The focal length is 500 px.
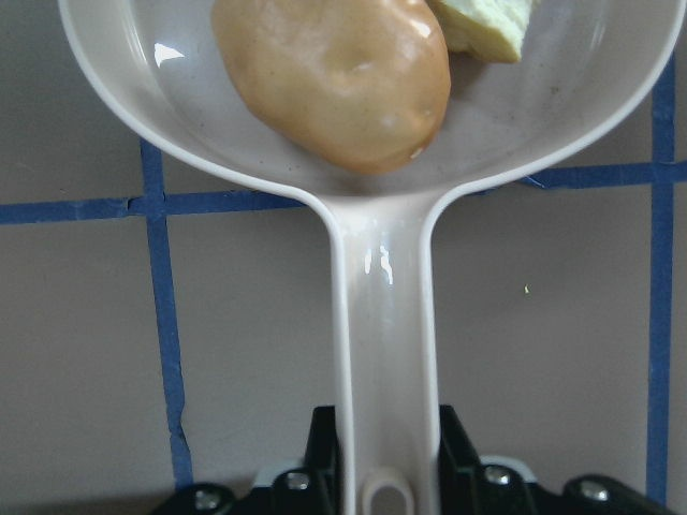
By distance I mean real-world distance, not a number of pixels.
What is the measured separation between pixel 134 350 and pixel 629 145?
0.26m

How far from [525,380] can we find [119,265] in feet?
0.68

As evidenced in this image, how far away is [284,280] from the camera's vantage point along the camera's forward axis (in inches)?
9.58

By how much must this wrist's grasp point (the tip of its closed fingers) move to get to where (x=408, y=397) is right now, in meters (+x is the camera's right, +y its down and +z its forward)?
(0.004, -0.021, -0.031)

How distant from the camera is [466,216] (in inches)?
9.28

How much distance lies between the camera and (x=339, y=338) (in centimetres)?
12.8

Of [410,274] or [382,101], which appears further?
[382,101]

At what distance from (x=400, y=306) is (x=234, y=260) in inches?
5.20

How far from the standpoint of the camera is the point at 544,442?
246mm

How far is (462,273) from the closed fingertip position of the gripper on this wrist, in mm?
103

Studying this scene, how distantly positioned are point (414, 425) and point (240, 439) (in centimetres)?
15.1

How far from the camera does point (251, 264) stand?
243 mm

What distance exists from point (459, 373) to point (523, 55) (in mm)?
145

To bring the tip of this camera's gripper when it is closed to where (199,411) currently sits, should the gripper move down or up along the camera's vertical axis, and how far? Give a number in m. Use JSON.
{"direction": "down", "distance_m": 0.020}

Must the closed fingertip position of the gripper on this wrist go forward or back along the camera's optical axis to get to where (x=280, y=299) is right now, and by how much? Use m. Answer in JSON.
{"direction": "forward", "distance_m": 0.084}

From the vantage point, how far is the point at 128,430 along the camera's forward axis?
25.6cm

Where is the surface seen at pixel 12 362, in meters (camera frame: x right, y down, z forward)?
(-0.171, 0.054, 0.255)

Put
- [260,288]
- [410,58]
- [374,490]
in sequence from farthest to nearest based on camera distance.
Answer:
[260,288], [410,58], [374,490]

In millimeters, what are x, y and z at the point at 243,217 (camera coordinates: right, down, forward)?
(-50, -19, 241)

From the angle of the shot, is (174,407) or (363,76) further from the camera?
(174,407)

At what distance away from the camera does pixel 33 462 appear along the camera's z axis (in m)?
0.26

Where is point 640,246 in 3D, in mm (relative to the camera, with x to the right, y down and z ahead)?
(138, -5, 233)

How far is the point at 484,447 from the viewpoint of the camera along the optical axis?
0.25 meters

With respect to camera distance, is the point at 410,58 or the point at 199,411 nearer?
the point at 410,58

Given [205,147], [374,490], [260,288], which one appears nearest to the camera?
[374,490]

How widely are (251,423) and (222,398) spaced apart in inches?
0.76

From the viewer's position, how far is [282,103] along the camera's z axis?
0.16 meters
